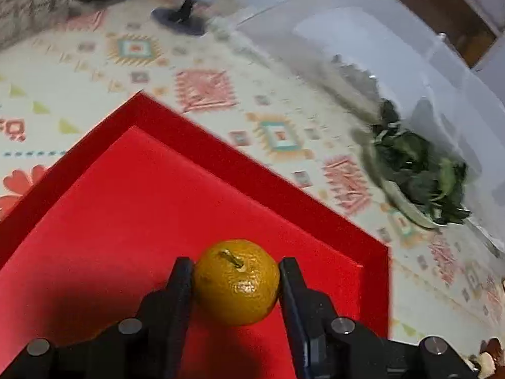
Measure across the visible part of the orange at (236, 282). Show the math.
Real span ≈ 3.2 cm
Edge pixels: (236, 239), (236, 325)
Apparent span = 325 − 239 = 86 px
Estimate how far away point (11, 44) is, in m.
0.226
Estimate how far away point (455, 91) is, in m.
0.471
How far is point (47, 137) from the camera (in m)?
0.191
